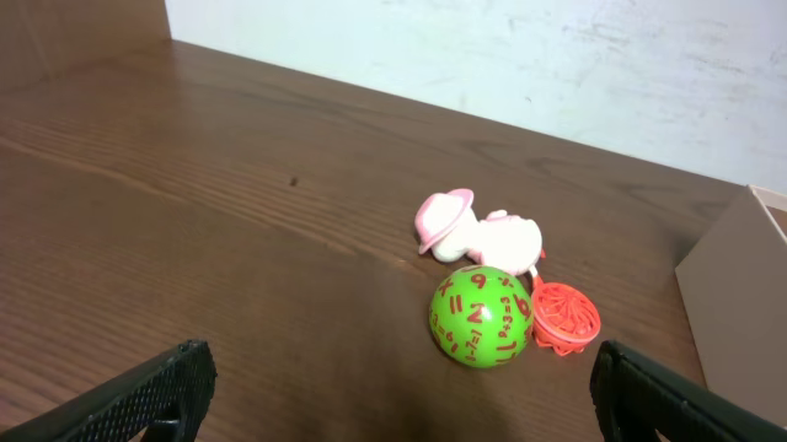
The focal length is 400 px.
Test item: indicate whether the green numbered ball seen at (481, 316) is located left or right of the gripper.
Right.
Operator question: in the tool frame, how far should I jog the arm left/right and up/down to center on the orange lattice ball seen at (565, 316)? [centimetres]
Right by 12.2 centimetres, down by 11.5 centimetres.
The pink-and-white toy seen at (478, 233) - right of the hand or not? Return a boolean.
True
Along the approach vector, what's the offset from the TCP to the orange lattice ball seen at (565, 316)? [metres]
0.156 metres.
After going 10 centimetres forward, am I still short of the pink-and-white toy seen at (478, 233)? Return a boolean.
True
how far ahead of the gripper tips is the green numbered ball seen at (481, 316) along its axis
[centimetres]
11.5 centimetres.
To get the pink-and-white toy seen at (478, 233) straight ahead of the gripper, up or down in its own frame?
Down.
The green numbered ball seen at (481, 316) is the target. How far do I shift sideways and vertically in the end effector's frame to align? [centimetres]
Right by 5.1 centimetres, down by 8.1 centimetres.
